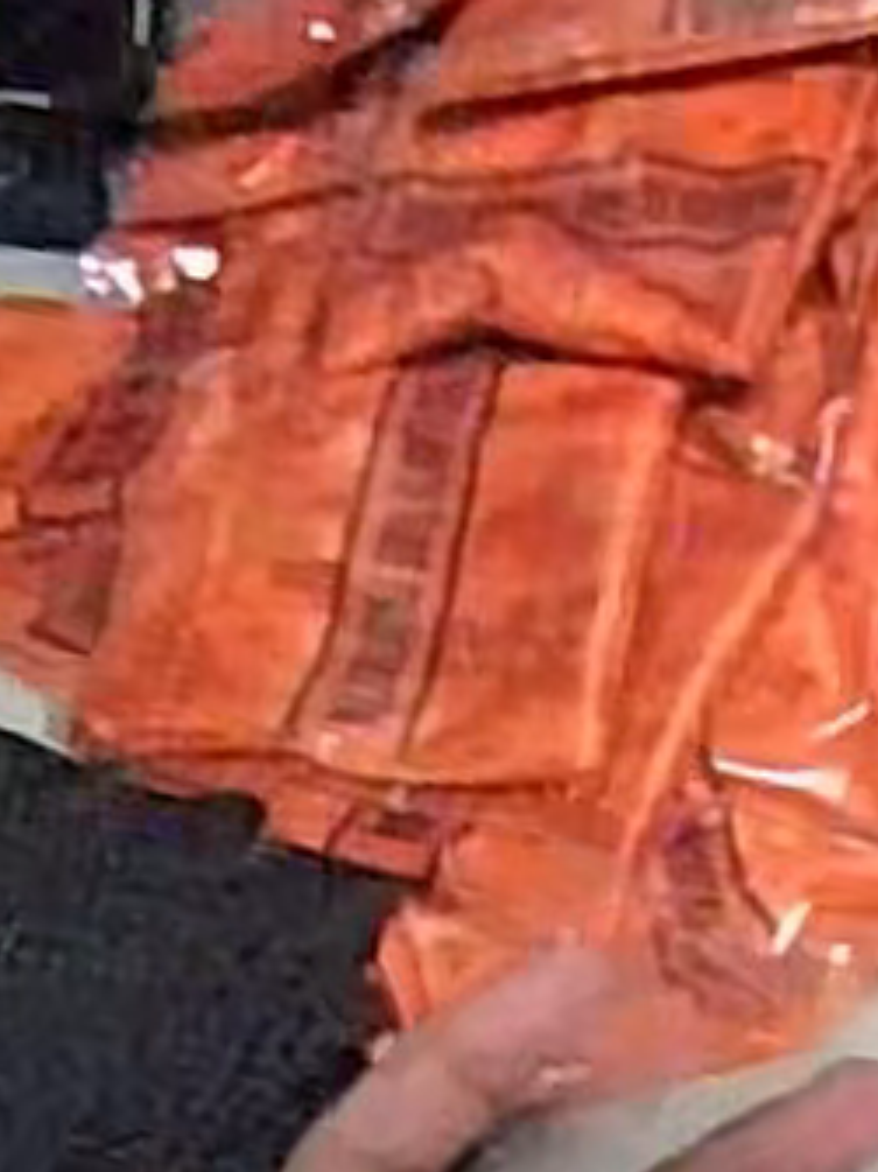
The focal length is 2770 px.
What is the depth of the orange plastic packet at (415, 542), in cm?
64.6
